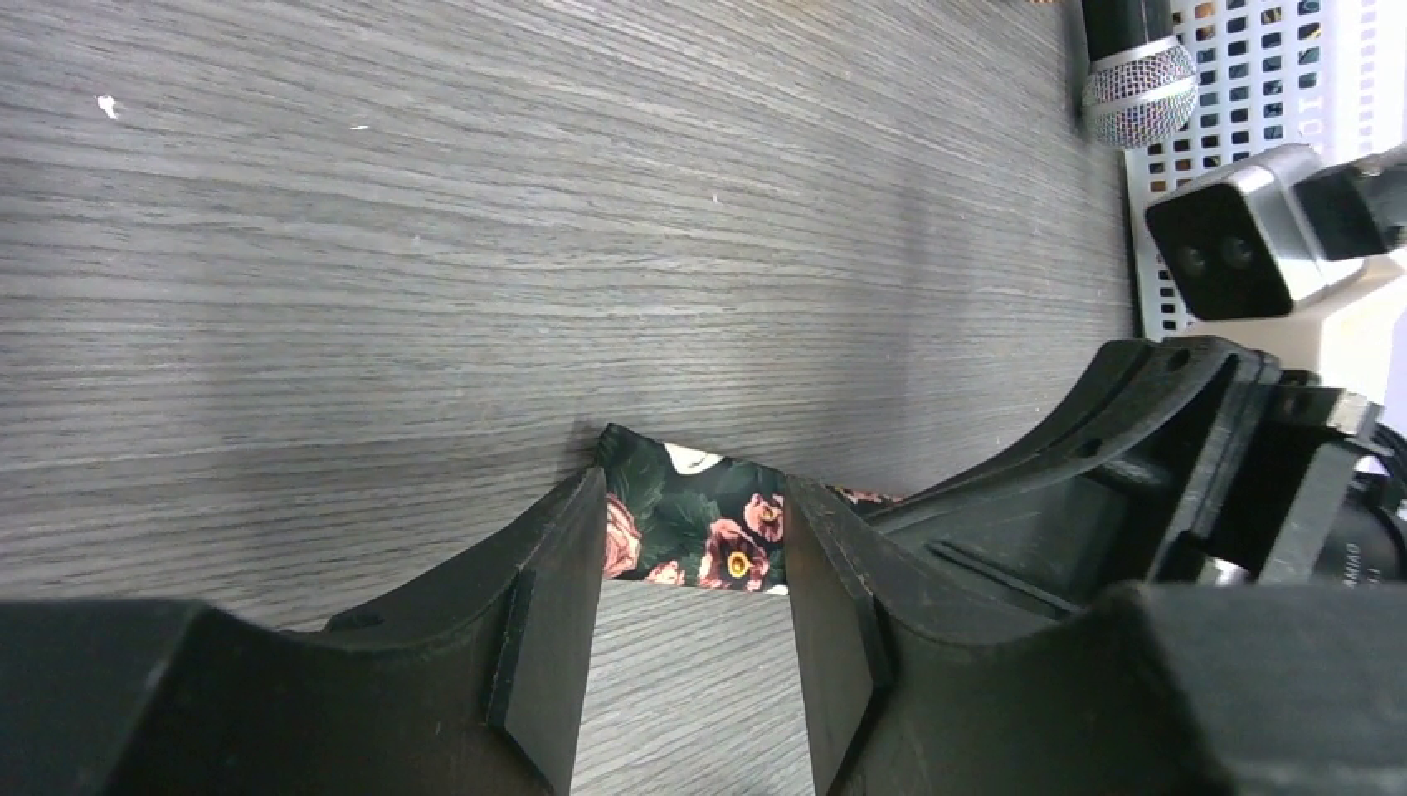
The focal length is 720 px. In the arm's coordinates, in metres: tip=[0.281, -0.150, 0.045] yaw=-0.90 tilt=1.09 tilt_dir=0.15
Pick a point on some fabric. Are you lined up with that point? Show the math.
Fabric: at (696, 501)
Spot straight below the gripper: (617, 478)
Offset right in the picture: about 0.022 m
Offset up in the picture: about -0.007 m
Picture right, in the arm's axes = (cos(yaw), sin(yaw)) = (cos(-0.90), sin(-0.90)) = (0.622, -0.783)
Picture up, in the arm's axes = (-sin(yaw), cos(yaw)) = (0.783, 0.622)
Move = offset right * picture right + offset up * picture up = 0.022 * (0.622, -0.783) + (-0.007) * (0.783, 0.622) = (0.008, -0.022) m
Target = tip + move = (0.281, -0.150) + (0.008, -0.022) = (0.289, -0.172) m
Distance to move = sqrt(0.008^2 + (-0.022)^2) = 0.023 m
Lined up (within 0.02 m)? 0.023 >= 0.02, so no
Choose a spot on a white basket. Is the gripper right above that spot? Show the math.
White basket: at (1301, 67)
Spot straight below the gripper: (617, 478)
Offset right in the picture: about 0.312 m
Offset up in the picture: about 0.169 m
Picture right, in the arm's axes = (cos(yaw), sin(yaw)) = (cos(-0.90), sin(-0.90)) = (0.622, -0.783)
Picture up, in the arm's axes = (-sin(yaw), cos(yaw)) = (0.783, 0.622)
Move = offset right * picture right + offset up * picture up = 0.312 * (0.622, -0.783) + 0.169 * (0.783, 0.622) = (0.326, -0.139) m
Target = tip + move = (0.281, -0.150) + (0.326, -0.139) = (0.607, -0.289) m
Distance to move = sqrt(0.326^2 + (-0.139)^2) = 0.354 m
Lined up (within 0.02 m)? 0.354 >= 0.02, so no
